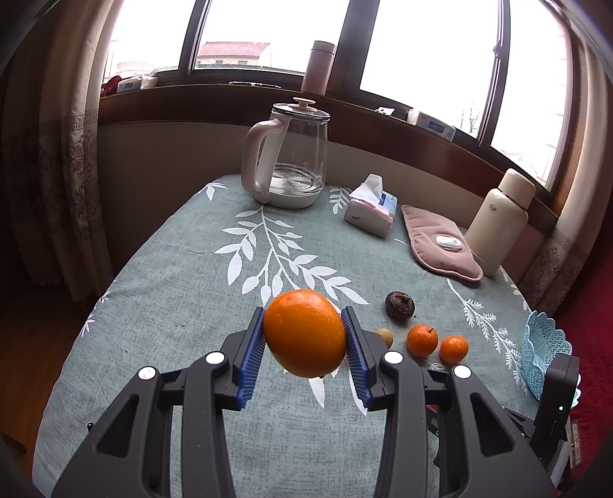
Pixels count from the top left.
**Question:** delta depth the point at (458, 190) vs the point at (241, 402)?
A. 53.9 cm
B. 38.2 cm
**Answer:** A

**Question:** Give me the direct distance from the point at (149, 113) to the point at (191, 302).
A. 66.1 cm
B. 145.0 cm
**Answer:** A

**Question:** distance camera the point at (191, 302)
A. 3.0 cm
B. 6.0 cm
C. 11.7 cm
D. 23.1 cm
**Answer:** D

